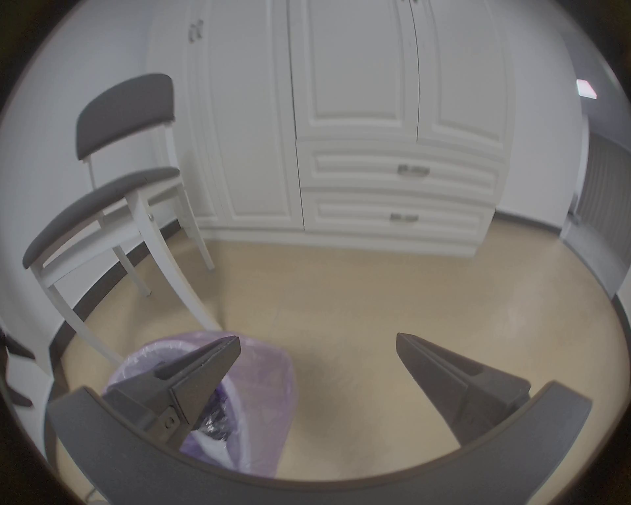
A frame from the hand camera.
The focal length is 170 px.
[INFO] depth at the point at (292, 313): 48.5 cm
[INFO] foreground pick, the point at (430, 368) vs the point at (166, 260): the point at (430, 368)
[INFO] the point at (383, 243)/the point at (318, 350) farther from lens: the point at (383, 243)
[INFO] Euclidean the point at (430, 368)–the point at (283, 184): 66.8 cm
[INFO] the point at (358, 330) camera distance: 42.2 cm
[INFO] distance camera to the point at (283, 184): 62.1 cm
